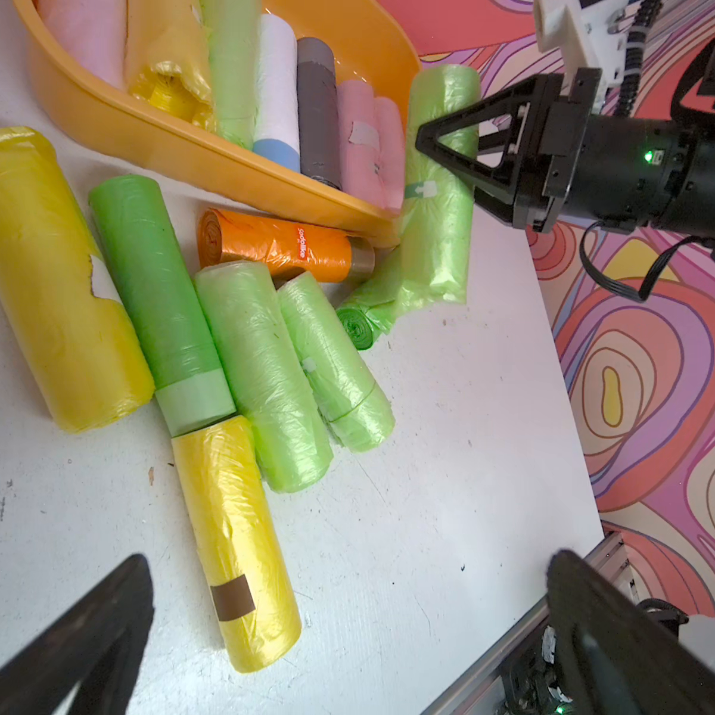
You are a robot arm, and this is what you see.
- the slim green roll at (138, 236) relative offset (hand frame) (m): left: 0.12; up: 0.04; forward: 0.17
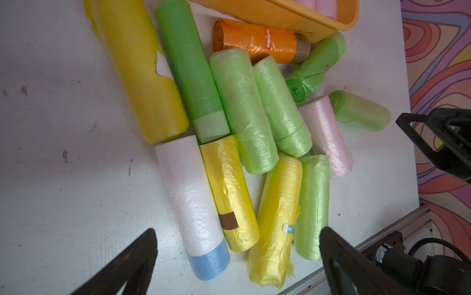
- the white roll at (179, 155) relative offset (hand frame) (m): left: 0.06; up: 0.00; forward: 0.09
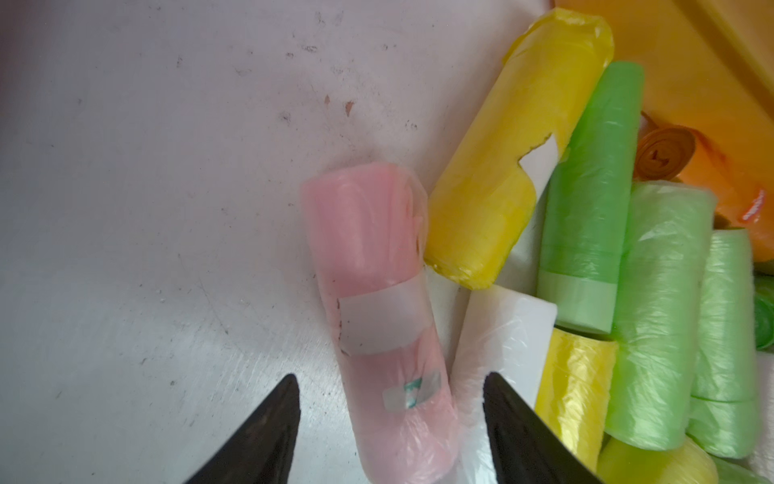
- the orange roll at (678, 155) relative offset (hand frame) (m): right: 0.19; up: 0.05; forward: 0.12
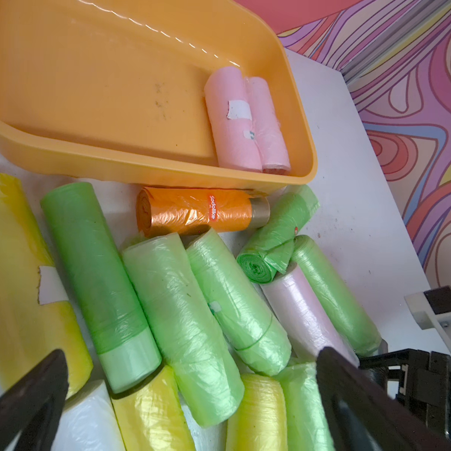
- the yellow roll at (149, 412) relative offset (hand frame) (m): left: 0.03; down: 0.10; forward: 0.03
